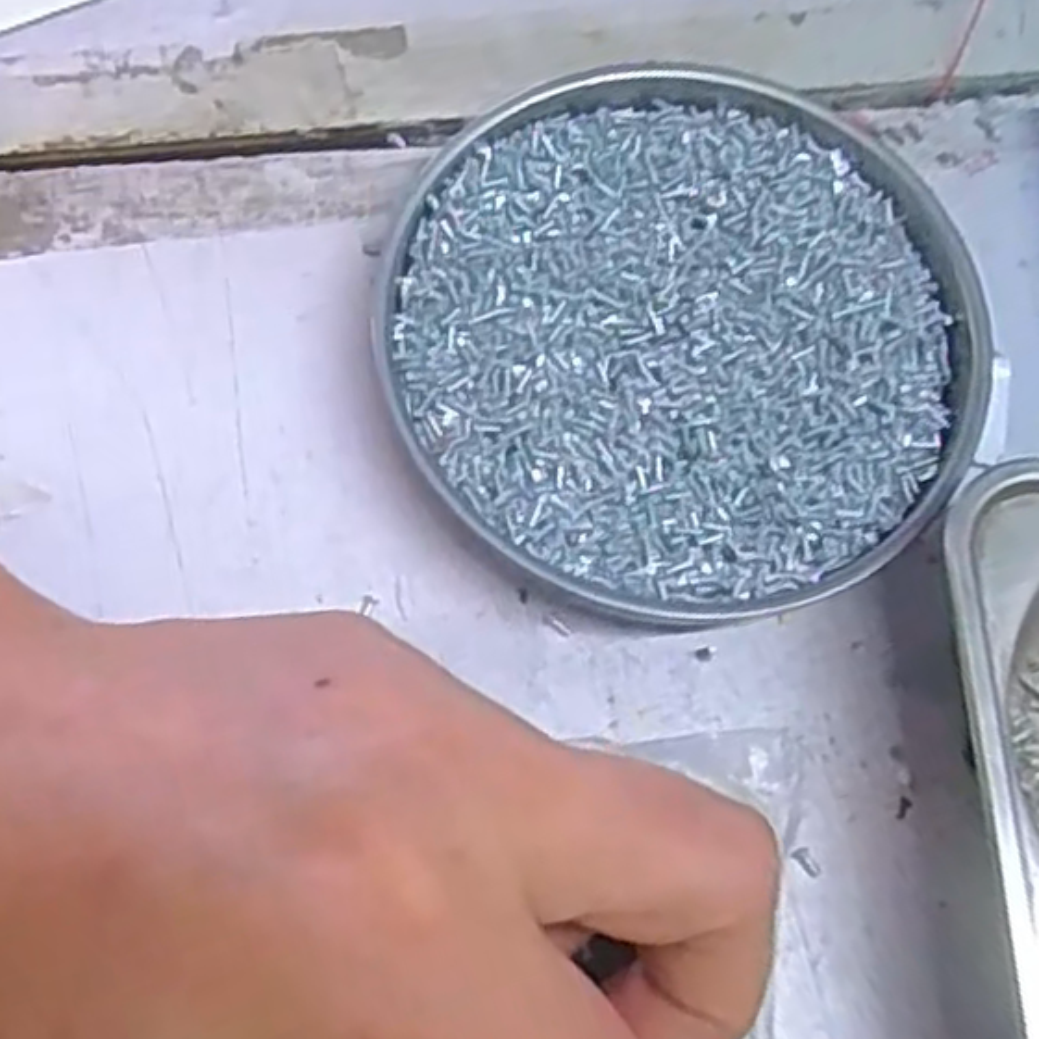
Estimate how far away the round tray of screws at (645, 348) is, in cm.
28.4
